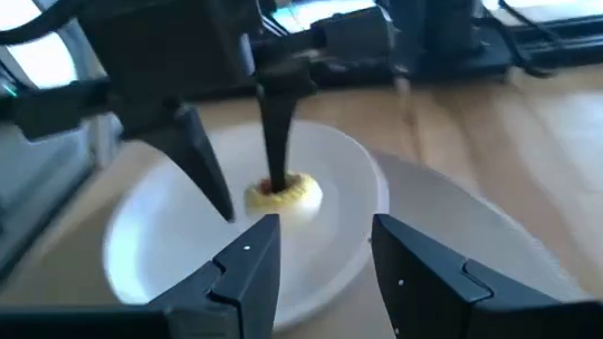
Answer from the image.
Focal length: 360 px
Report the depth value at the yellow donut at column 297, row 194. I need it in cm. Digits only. 21.4
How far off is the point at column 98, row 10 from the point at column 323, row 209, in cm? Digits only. 18.7
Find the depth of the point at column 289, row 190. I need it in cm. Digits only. 21.7
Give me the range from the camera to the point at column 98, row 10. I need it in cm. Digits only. 12.5
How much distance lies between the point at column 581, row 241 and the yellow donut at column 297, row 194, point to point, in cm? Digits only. 17.1
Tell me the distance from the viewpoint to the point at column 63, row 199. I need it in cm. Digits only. 33.7
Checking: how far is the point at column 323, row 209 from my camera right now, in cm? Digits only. 26.7
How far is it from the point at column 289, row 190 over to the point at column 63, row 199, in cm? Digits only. 24.9
